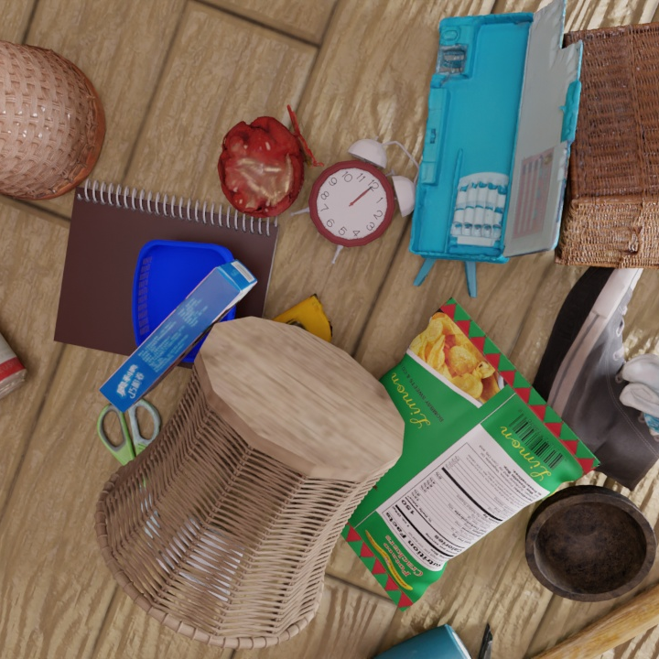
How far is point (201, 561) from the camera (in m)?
0.816
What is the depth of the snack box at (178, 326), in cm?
74.8
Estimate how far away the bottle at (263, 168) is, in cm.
79.0
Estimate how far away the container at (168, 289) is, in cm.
81.8
